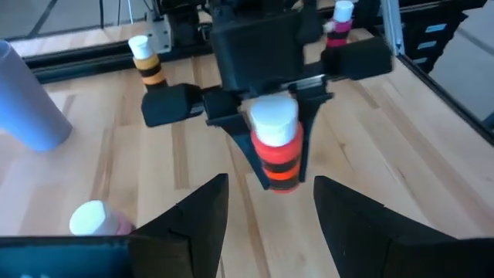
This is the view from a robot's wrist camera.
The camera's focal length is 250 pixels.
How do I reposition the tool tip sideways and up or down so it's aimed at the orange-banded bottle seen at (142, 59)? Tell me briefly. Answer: About 16.0 cm left and 4.4 cm up.
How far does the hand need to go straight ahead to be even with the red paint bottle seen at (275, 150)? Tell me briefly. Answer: 4.7 cm or so.
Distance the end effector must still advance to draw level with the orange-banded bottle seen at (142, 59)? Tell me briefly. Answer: Looks like 26.6 cm.
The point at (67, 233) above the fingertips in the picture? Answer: No.
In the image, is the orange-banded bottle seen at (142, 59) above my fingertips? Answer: Yes.
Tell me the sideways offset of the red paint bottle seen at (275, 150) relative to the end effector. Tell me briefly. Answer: Something like 0.6 cm right.
